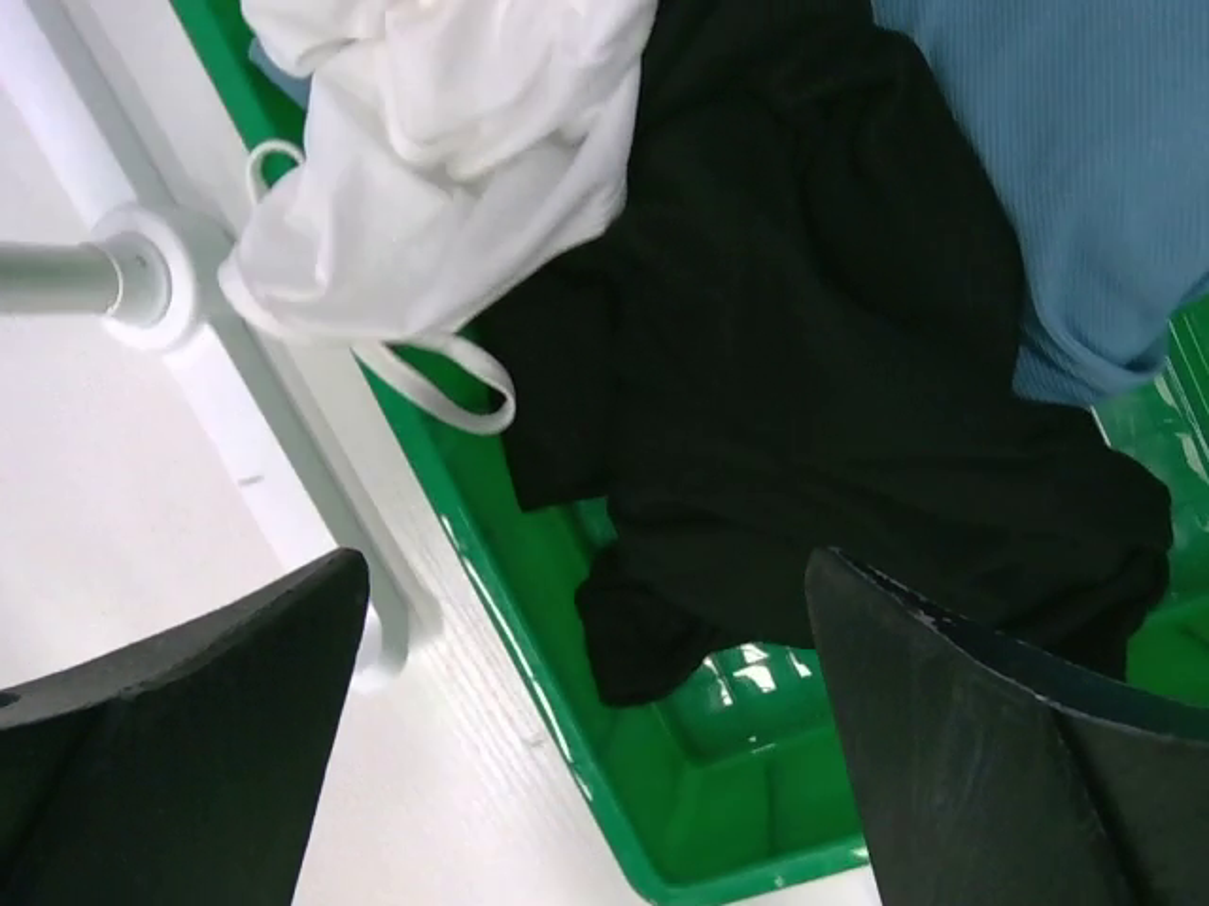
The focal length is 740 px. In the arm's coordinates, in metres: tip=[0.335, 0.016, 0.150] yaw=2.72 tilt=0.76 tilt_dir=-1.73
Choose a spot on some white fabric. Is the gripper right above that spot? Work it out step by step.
White fabric: at (473, 121)
Spot straight below the gripper: (659, 483)
Offset right in the picture ≈ -0.046 m
Offset up in the picture ≈ 0.103 m
Picture right, in the arm's axes = (cos(yaw), sin(yaw)) = (cos(2.72), sin(2.72)) = (-0.912, 0.409)
Picture up, in the arm's axes = (-sin(yaw), cos(yaw)) = (-0.409, -0.912)
Move = offset right × picture right + offset up × picture up = -0.046 × (-0.912, 0.409) + 0.103 × (-0.409, -0.912) = (0.000, -0.113) m
Target = tip + move = (0.335, 0.016) + (0.000, -0.113) = (0.335, -0.097) m
Length of the move = √(0.000² + (-0.113)²) = 0.113 m
Lined up (within 0.02 m)? 0.113 ≥ 0.02, so no
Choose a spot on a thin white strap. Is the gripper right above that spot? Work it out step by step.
Thin white strap: at (456, 348)
Spot straight below the gripper: (659, 483)
Offset right in the picture ≈ -0.065 m
Offset up in the picture ≈ 0.042 m
Picture right, in the arm's axes = (cos(yaw), sin(yaw)) = (cos(2.72), sin(2.72)) = (-0.912, 0.409)
Picture up, in the arm's axes = (-sin(yaw), cos(yaw)) = (-0.409, -0.912)
Move = offset right × picture right + offset up × picture up = -0.065 × (-0.912, 0.409) + 0.042 × (-0.409, -0.912) = (0.042, -0.065) m
Target = tip + move = (0.335, 0.016) + (0.042, -0.065) = (0.377, -0.049) m
Length of the move = √(0.042² + (-0.065)²) = 0.077 m
Lined up (within 0.02 m)? 0.077 ≥ 0.02, so no
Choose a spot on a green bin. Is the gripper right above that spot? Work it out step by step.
Green bin: at (715, 788)
Spot straight below the gripper: (659, 483)
Offset right in the picture ≈ 0.019 m
Offset up in the picture ≈ -0.123 m
Picture right, in the arm's axes = (cos(yaw), sin(yaw)) = (cos(2.72), sin(2.72)) = (-0.912, 0.409)
Picture up, in the arm's axes = (-sin(yaw), cos(yaw)) = (-0.409, -0.912)
Move = offset right × picture right + offset up × picture up = 0.019 × (-0.912, 0.409) + (-0.123) × (-0.409, -0.912) = (0.033, 0.120) m
Target = tip + move = (0.335, 0.016) + (0.033, 0.120) = (0.368, 0.136) m
Length of the move = √(0.033² + 0.120²) = 0.124 m
Lined up (within 0.02 m)? 0.124 ≥ 0.02, so no
